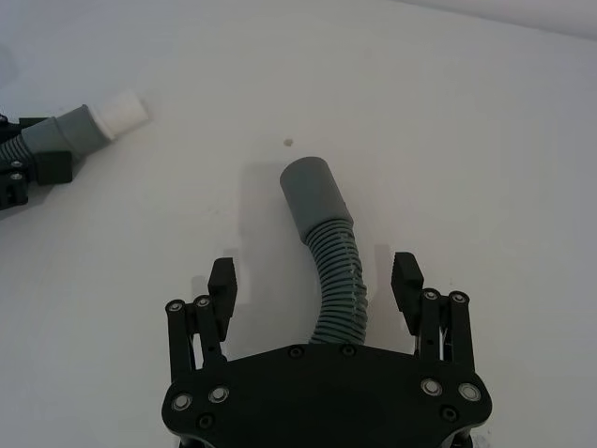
Distance from camera: which is greater, pixel column 438, row 375 or the white sleeve @ column 126, row 109?
white sleeve @ column 126, row 109
Distance from camera: which is greater, pixel column 540, row 413 or pixel column 565, row 155?
pixel column 565, row 155
Distance from camera: which is greater, pixel column 382, row 336 or pixel column 165, row 91?
pixel column 165, row 91
Distance from camera: which is greater, pixel column 65, row 41 or pixel column 521, row 271?
pixel column 65, row 41
how far away is the white sleeve @ column 126, row 109 from pixel column 565, row 155
(Unit: cm)
25.3
